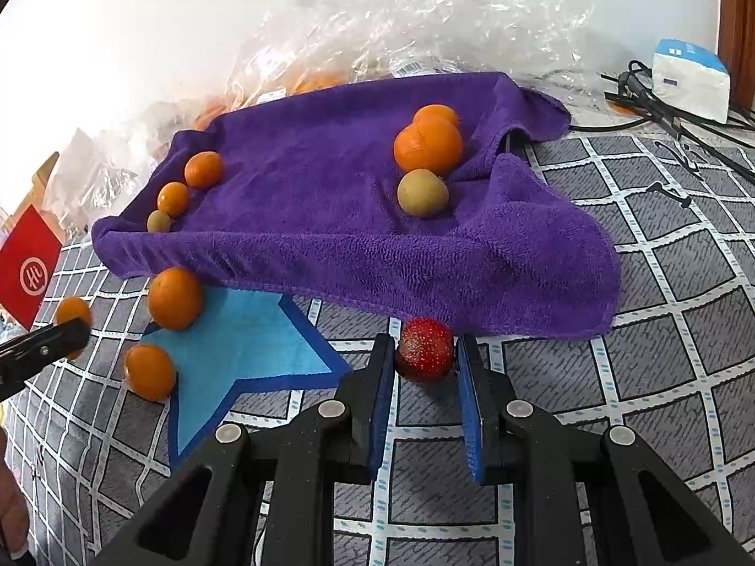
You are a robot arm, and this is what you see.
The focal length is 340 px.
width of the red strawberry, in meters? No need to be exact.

0.02 m.

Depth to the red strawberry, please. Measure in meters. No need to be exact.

0.11 m.

